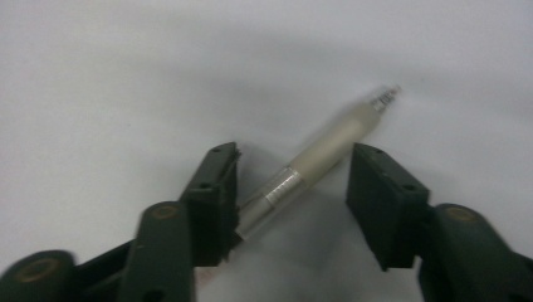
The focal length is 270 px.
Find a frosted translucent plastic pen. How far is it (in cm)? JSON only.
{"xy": [306, 169], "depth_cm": 10.9}
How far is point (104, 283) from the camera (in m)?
0.060
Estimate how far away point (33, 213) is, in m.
0.108
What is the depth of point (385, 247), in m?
0.071
